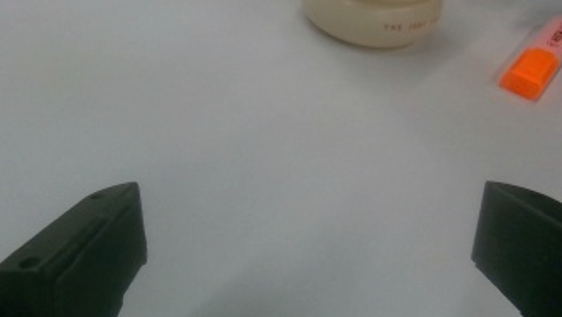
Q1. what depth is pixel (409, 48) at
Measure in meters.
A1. 0.268 meters

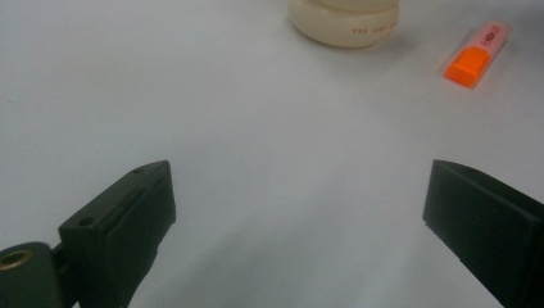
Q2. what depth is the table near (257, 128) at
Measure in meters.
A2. 0.181 meters

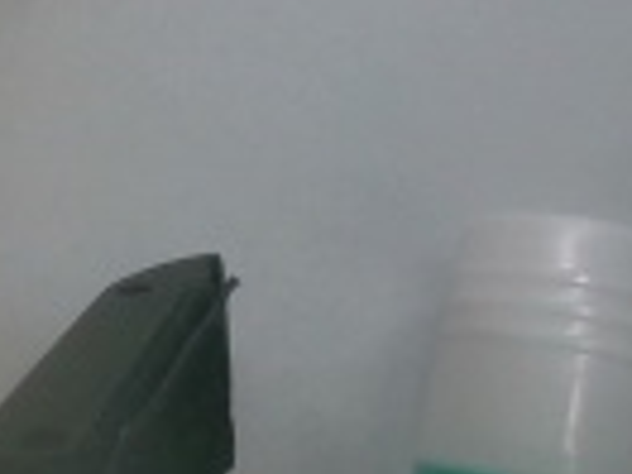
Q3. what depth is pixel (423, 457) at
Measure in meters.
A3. 0.103 meters

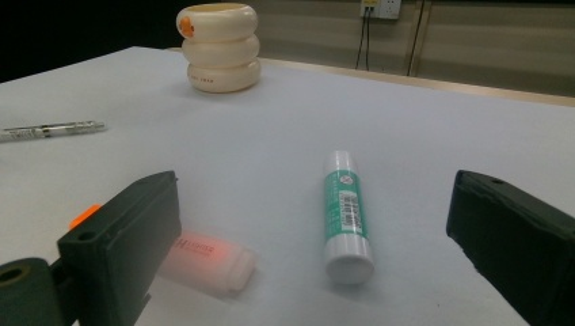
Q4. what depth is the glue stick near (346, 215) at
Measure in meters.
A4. 0.167 meters

